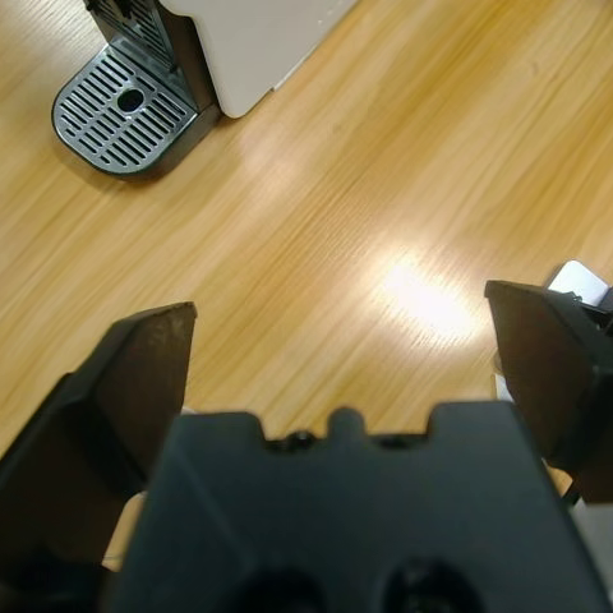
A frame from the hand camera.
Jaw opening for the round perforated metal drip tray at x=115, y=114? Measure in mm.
81 mm
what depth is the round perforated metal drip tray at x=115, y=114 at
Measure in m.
0.265 m
